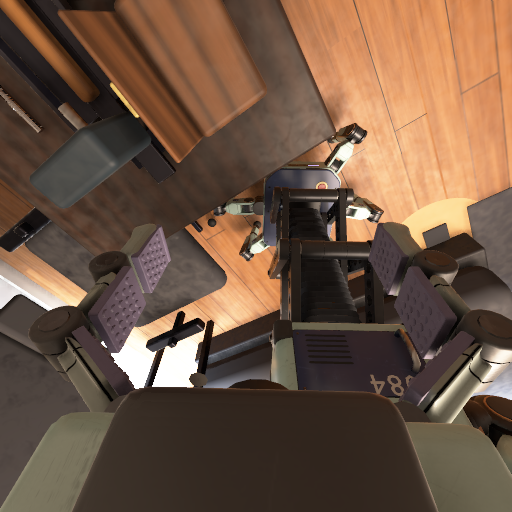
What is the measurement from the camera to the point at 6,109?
21.00 inches

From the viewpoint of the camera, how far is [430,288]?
9.2 cm

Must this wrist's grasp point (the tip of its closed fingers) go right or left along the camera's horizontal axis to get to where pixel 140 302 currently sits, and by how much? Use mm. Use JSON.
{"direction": "left", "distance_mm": 56}

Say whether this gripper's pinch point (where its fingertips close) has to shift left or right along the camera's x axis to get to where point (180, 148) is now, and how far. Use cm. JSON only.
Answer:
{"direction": "left", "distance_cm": 12.6}

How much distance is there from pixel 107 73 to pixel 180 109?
5.20 inches

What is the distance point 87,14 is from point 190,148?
20.0 centimetres

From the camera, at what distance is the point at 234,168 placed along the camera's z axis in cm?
59.6

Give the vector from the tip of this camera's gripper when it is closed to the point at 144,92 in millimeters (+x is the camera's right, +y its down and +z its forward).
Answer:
(-171, -233, 255)

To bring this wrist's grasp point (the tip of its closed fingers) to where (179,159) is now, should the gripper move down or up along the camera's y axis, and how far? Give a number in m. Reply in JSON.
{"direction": "up", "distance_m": 0.142}

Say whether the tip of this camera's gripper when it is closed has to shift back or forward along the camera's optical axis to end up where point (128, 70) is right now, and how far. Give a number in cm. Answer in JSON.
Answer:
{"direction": "forward", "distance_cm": 24.1}

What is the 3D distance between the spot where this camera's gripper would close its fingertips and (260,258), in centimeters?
154.4

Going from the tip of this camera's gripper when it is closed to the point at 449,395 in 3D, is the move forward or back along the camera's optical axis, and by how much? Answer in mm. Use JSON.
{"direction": "back", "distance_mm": 72}

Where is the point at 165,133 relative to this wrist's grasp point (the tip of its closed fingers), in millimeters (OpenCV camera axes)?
(-143, -178, 266)

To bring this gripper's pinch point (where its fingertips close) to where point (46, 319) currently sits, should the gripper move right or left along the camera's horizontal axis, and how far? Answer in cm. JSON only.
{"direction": "left", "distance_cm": 7.2}

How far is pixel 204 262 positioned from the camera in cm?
100.6

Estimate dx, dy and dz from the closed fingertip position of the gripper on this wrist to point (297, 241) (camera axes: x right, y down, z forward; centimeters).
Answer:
(9.0, -2.6, 47.6)

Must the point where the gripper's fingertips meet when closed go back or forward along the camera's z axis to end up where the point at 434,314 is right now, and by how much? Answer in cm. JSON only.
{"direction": "back", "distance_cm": 5.4}

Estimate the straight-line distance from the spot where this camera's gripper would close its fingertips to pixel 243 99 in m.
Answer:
0.404

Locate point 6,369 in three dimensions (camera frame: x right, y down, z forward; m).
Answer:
(-0.692, 0.315, 0.742)

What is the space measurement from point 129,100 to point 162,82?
10.9 cm
